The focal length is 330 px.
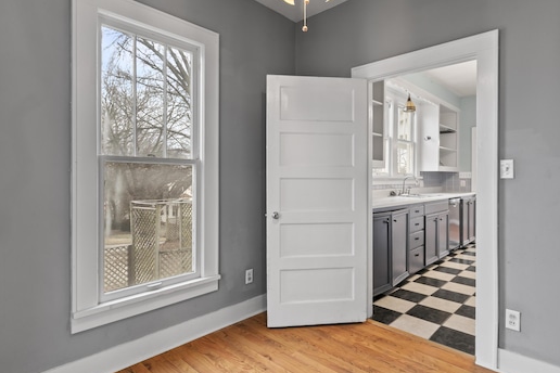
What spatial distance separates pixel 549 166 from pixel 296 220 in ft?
5.59

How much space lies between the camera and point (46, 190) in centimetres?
183

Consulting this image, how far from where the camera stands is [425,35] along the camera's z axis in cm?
235

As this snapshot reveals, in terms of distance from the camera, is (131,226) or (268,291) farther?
(268,291)

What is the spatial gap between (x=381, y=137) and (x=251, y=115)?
5.85ft

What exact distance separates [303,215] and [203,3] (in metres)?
1.84

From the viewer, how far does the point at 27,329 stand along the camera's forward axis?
1.80 m

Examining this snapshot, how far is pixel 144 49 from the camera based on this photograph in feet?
7.41

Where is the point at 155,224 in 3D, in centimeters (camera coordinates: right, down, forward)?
(-88, 27, 235)

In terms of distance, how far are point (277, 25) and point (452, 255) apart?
4.16 metres

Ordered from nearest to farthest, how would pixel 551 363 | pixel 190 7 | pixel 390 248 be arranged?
pixel 551 363 → pixel 190 7 → pixel 390 248

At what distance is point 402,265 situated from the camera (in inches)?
141

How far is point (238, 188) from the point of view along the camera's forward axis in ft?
9.17

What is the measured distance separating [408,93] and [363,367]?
3875 mm

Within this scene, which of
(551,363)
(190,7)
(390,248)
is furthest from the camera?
(390,248)

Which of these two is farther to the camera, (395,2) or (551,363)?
(395,2)

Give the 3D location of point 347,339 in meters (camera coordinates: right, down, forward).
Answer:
(0.51, 1.15, 2.46)

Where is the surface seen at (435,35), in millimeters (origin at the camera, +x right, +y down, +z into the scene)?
(1138, -1106, 2300)

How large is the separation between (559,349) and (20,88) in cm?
330

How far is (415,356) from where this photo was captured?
222cm

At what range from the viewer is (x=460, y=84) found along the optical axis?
5555 mm

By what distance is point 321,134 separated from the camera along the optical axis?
2661 millimetres

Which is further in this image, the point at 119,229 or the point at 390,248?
the point at 390,248
